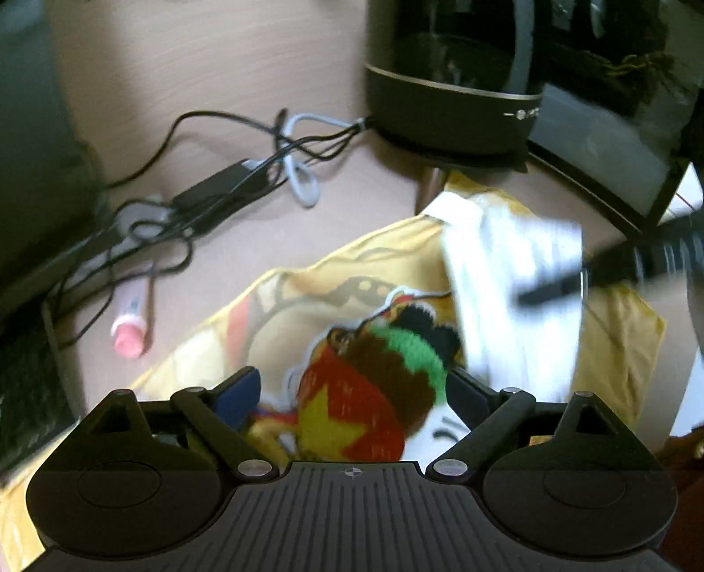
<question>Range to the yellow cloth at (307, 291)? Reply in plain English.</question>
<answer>The yellow cloth at (307, 291) sits 282mm from the camera.</answer>
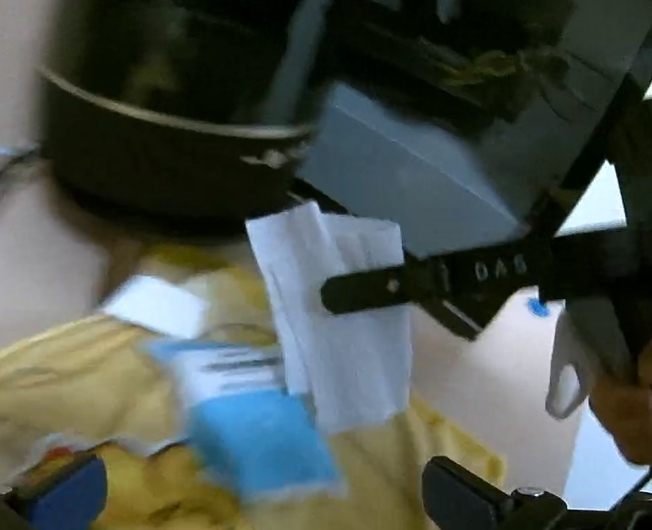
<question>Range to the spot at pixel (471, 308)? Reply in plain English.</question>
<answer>The spot at pixel (471, 308) sits 458mm from the camera.</answer>
